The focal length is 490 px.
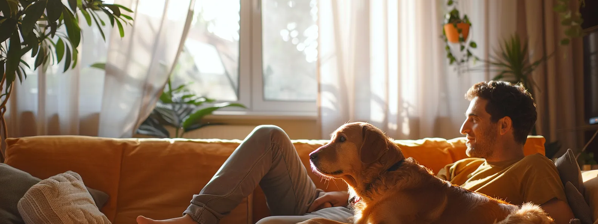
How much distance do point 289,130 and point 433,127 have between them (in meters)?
1.04

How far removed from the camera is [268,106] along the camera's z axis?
3616 mm

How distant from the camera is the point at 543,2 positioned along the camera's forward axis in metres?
3.61

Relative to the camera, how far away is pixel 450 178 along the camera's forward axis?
1980mm

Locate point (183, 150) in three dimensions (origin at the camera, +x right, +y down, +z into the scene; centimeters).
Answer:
(-53, 18, 223)

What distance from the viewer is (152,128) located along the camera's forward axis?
10.5 feet

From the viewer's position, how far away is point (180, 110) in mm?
3369

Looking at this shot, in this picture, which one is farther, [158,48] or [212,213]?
[158,48]

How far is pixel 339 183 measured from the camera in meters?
2.22

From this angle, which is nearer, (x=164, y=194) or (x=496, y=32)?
(x=164, y=194)

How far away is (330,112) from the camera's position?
10.9 feet

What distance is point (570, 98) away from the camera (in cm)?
354

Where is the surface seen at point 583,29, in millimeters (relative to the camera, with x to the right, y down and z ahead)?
(1833, -529, 3102)

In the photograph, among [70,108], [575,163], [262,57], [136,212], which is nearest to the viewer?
[575,163]

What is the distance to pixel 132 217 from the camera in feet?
6.84

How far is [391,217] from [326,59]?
2061 millimetres

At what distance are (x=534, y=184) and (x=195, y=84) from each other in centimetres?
255

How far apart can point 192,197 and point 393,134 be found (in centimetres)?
178

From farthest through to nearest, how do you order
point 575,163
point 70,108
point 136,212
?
point 70,108 → point 136,212 → point 575,163

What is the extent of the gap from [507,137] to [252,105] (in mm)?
2121

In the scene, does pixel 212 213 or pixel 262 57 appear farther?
pixel 262 57

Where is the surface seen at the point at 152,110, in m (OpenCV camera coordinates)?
(-0.96, -0.01, 3.23)

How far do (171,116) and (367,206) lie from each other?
6.81 feet
